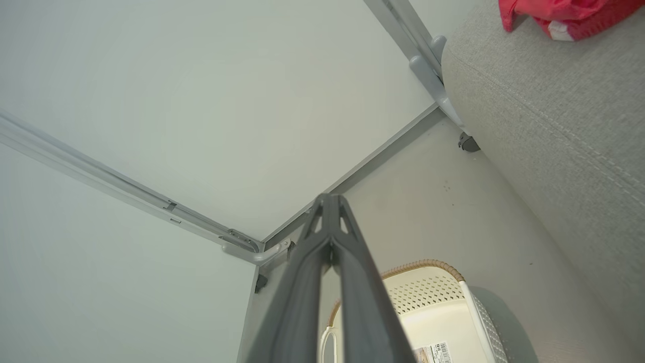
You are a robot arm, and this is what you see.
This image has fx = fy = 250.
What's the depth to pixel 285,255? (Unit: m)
approximately 1.019 meters

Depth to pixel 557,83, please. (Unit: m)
approximately 0.218 meters

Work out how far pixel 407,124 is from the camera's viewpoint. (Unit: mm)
approximately 809 millimeters

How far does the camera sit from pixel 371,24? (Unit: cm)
approximately 63.1 centimeters

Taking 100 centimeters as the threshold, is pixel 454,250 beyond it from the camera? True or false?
false

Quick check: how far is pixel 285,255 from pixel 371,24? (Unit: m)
approximately 0.857 meters

